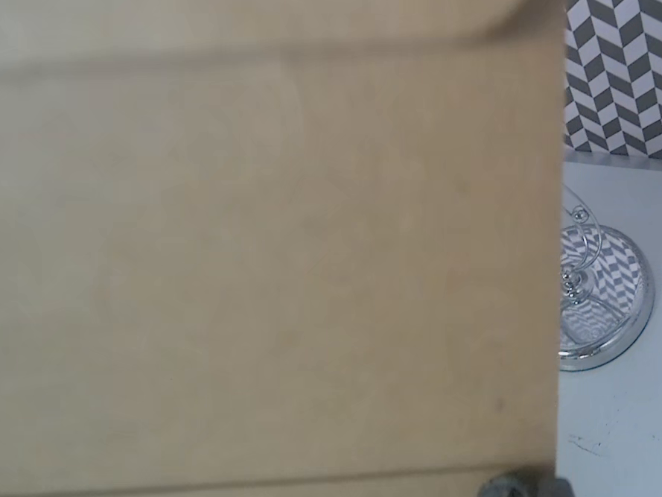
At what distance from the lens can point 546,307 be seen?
64mm

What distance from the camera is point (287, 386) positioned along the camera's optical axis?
85mm

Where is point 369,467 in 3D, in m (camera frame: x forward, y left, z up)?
(0.090, -0.007, -0.035)

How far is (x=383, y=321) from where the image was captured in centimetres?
7.3

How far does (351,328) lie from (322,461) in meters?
0.03

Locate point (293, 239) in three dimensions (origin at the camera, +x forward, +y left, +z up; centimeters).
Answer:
(6.9, 0.4, 0.1)

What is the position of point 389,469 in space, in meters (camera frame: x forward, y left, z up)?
(0.089, -0.011, -0.035)

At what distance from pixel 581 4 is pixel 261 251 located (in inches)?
17.88

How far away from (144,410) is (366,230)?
0.05 m

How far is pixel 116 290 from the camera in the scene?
82mm

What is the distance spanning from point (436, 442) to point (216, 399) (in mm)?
36

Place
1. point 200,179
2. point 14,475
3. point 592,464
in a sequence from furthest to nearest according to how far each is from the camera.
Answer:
point 592,464 → point 14,475 → point 200,179

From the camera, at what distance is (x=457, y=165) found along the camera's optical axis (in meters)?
0.06

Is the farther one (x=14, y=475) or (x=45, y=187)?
(x=14, y=475)

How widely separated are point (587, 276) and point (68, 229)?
44.6 centimetres

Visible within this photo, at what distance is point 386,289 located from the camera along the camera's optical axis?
7.0 cm

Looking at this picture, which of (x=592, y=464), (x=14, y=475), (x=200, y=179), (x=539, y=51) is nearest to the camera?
(x=539, y=51)

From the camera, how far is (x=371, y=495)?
0.09m

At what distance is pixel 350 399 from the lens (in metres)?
0.08

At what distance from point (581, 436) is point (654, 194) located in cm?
23.9

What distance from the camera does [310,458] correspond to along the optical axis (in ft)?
0.31

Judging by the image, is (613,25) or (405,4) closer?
(405,4)

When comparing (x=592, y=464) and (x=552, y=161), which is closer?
(x=552, y=161)
